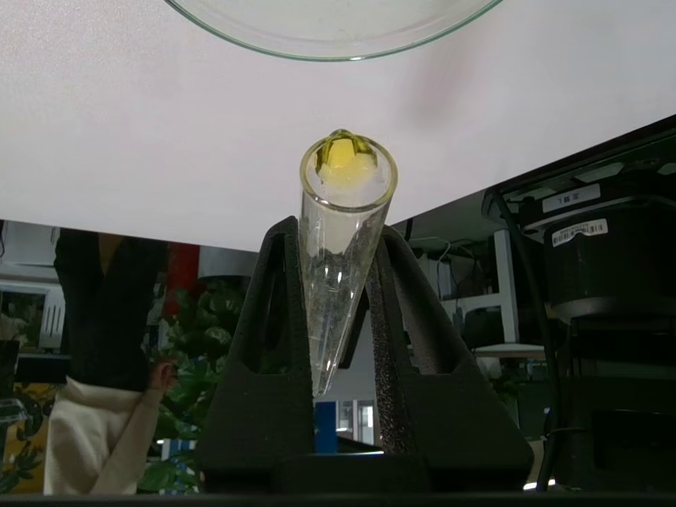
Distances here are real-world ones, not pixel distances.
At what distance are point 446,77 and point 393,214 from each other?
0.615 feet

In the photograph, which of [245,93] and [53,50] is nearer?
[53,50]

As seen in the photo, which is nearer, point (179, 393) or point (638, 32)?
point (638, 32)

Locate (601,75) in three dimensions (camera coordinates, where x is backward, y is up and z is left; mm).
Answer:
(-203, 76, -112)

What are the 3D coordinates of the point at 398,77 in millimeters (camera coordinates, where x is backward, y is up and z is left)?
(-200, 77, -26)

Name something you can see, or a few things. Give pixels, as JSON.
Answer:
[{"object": "beaker", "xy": [335, 53]}]

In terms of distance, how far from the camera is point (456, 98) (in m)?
0.217

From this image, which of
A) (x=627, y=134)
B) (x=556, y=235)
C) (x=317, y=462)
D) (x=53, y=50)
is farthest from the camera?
(x=556, y=235)

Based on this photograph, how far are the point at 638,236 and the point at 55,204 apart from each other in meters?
0.426

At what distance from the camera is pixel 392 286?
4.27 inches

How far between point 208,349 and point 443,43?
7.115 ft

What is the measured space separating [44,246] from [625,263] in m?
2.581

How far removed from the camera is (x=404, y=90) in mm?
210

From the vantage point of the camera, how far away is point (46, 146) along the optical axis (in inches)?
9.99

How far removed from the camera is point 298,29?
0.119m

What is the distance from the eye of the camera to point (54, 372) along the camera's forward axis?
2.409 metres

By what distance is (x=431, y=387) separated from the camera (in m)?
0.081

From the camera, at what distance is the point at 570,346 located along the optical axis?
33.0cm
